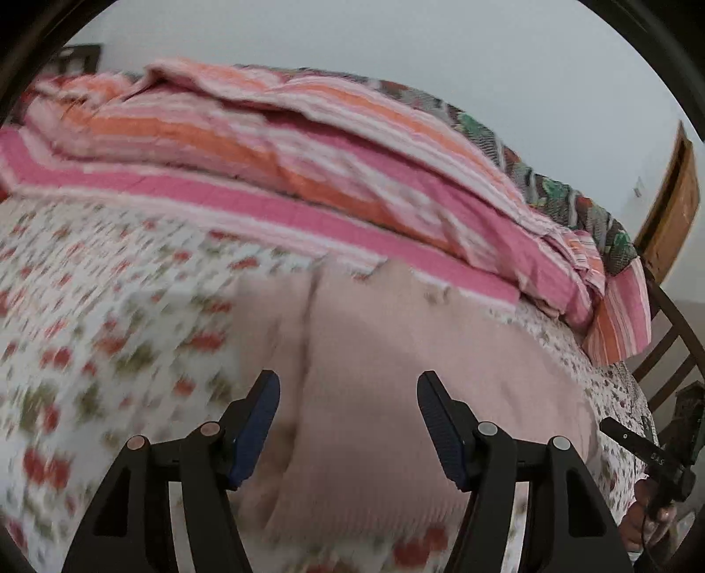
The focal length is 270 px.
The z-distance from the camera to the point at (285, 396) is 16.1 cm.
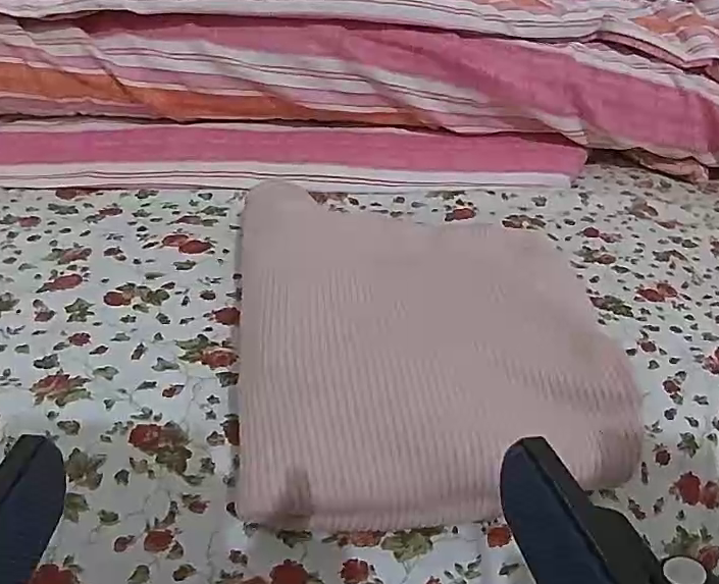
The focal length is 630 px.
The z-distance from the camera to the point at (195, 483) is 29.0 cm.
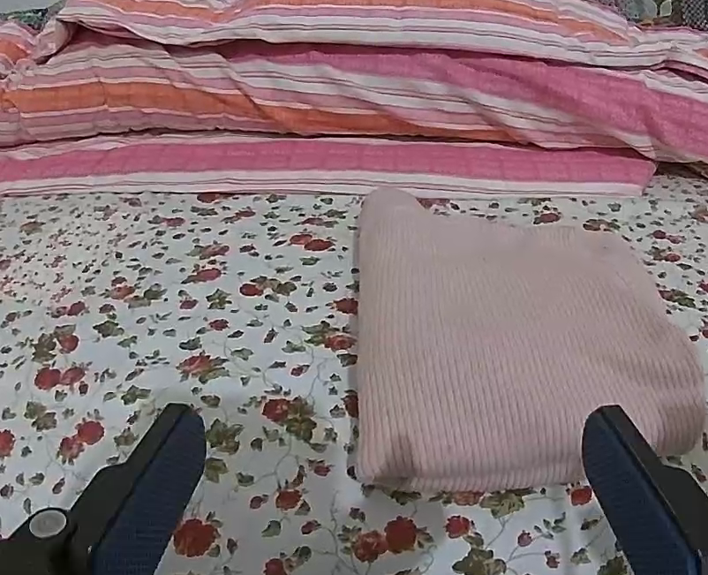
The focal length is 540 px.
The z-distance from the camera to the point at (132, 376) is 34.2 cm.
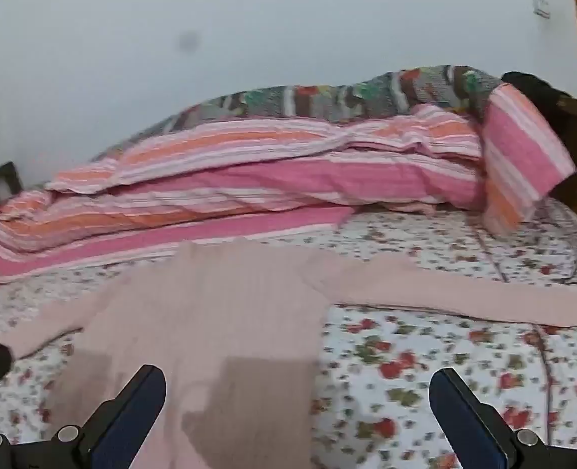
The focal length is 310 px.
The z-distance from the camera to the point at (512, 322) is 29.0 cm.
